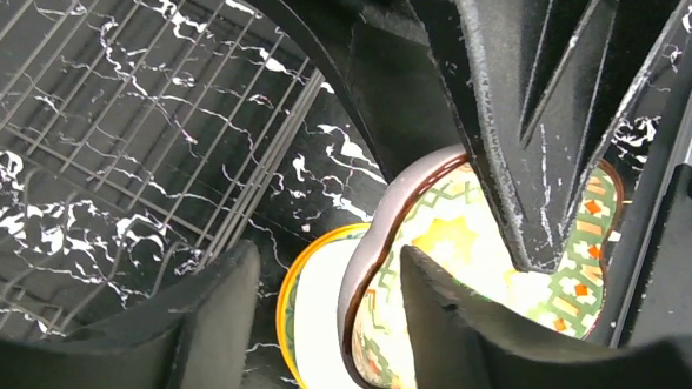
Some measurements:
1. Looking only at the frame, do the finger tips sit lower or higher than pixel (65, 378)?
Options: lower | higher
higher
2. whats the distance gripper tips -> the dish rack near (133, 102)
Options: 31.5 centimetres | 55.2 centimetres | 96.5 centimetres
31.5 centimetres
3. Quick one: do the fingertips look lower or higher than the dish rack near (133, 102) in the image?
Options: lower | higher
lower
